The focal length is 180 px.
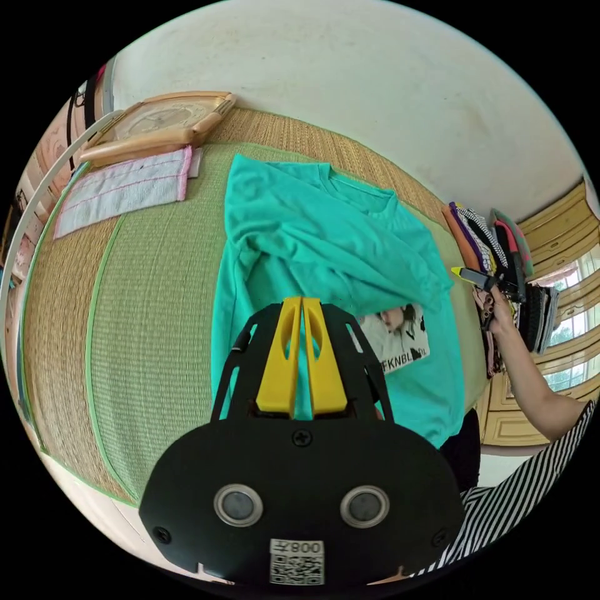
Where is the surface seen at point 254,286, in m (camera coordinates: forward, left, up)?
(0.309, 0.085, 0.032)

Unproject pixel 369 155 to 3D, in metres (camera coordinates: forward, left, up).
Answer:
(0.665, -0.348, 0.758)

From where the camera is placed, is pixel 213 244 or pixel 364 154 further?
pixel 364 154

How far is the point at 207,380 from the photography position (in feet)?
0.827

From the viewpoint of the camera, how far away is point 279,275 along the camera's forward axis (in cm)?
32.4

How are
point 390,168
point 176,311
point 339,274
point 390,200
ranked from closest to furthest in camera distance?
point 176,311, point 339,274, point 390,200, point 390,168

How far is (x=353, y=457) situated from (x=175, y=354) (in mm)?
306

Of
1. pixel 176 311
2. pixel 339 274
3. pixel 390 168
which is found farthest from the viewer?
pixel 390 168

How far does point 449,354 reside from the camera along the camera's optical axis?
487mm

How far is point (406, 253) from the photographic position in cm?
47.8

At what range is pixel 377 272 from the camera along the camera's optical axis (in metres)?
0.396

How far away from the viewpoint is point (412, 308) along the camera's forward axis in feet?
1.498

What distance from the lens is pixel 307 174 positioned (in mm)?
423

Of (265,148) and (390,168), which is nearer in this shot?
(265,148)

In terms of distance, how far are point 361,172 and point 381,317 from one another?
0.601m

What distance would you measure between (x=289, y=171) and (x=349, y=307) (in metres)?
0.399

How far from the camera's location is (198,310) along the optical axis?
27.4 cm

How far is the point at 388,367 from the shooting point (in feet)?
1.230

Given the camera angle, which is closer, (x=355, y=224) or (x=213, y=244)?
(x=213, y=244)

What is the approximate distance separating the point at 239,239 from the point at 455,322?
2.629 feet

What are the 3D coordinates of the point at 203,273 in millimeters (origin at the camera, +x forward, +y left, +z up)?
(292, 181, 57)

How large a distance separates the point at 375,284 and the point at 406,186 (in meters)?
0.791

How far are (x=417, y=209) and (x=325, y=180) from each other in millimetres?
587
